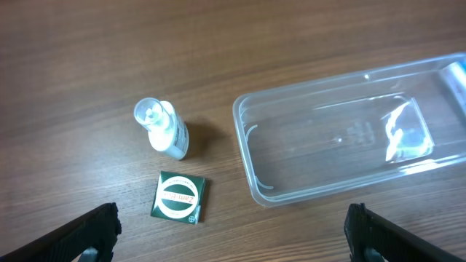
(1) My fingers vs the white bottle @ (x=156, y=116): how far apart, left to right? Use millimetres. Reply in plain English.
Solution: The off-center distance of the white bottle @ (x=156, y=116) from the gripper centerline is 78 millimetres left.
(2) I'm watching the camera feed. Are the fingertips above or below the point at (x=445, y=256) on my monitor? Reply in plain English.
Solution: In the image, the fingertips are above the point at (x=445, y=256).
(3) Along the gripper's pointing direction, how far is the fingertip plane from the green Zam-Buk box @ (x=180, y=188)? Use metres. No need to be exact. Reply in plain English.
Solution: Only counting the approach direction, the green Zam-Buk box @ (x=180, y=188) is forward of the fingertip plane by 0.19 metres.
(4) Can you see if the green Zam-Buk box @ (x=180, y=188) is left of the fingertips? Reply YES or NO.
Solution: YES
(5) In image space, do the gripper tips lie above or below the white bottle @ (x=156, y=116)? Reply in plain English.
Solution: In the picture, the gripper tips are below the white bottle @ (x=156, y=116).
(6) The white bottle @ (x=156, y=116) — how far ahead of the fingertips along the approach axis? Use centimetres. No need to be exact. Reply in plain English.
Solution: For the fingertips to be even with the white bottle @ (x=156, y=116), the arm must advance 15 centimetres.
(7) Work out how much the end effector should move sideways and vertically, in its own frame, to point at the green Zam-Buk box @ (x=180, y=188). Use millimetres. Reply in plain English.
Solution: Aligning the claw with the green Zam-Buk box @ (x=180, y=188) in gripper coordinates takes 73 millimetres left and 141 millimetres down.
